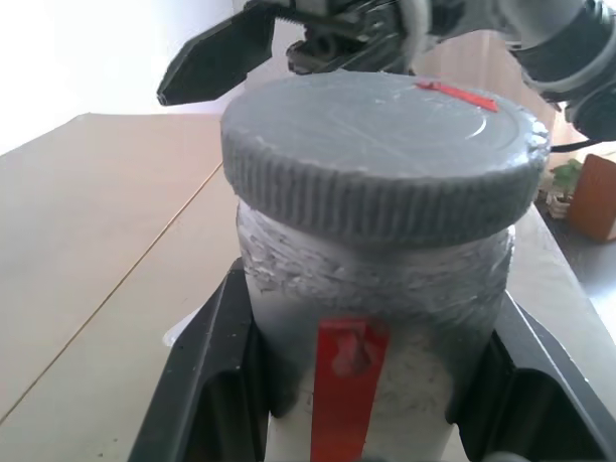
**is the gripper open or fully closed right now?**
it's not fully closed, since its fingers are apart with a container between them.

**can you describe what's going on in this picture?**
a pale container with a ridged grey top and red tape sits between two black gripper fingers, above a light tan surface. part of another robot arm, in grey and black, reaches in from the top right. there's a bit of greenery and a reddish-brown object in the background on the right.

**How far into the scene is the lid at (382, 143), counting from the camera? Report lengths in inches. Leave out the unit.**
2.2

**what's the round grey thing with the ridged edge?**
a screw-on lid

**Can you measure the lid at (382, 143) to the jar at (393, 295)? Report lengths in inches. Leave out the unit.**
0.8

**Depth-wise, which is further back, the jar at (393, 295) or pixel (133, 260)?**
pixel (133, 260)

